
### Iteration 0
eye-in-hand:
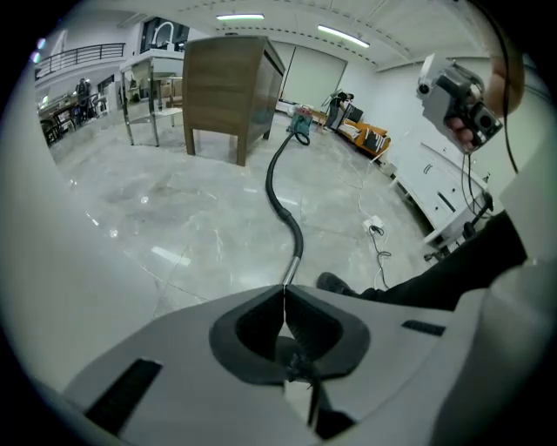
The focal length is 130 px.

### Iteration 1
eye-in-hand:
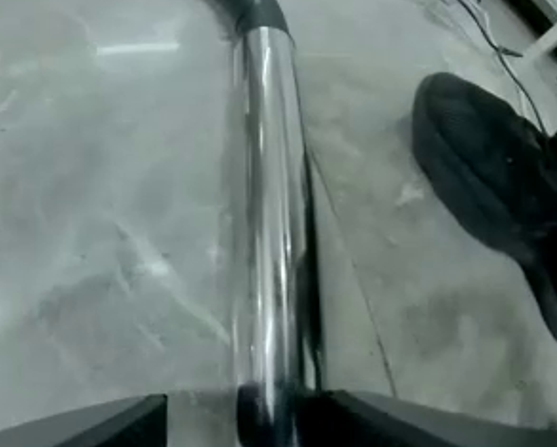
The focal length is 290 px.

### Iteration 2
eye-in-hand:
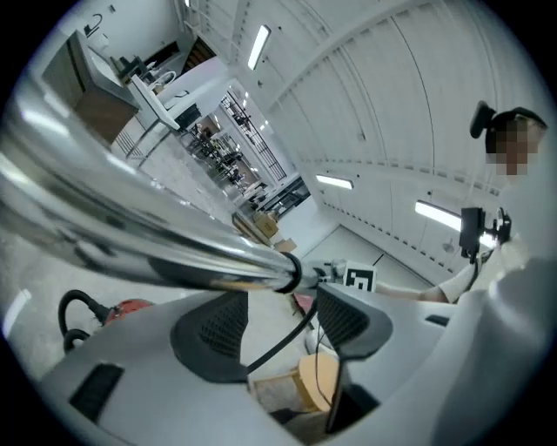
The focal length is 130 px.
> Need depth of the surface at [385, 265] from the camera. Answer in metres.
about 2.562 meters
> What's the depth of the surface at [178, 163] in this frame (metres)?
about 2.607 meters
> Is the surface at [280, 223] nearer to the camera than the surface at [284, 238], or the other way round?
the surface at [284, 238]
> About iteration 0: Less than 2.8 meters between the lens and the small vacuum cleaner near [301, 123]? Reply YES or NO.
YES
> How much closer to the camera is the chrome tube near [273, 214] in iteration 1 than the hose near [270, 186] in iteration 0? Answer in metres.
0.565 meters
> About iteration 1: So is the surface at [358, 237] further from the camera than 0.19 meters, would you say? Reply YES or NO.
NO
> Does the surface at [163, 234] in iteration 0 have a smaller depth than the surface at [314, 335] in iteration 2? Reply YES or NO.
YES
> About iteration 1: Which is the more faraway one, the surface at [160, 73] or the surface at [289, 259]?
the surface at [160, 73]
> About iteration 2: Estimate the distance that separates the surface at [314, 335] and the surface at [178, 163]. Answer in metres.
about 4.656 meters
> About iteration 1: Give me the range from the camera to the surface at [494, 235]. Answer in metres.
about 0.179 meters
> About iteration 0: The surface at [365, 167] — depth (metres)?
about 1.739 meters
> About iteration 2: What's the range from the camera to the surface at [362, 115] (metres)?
about 1.390 meters
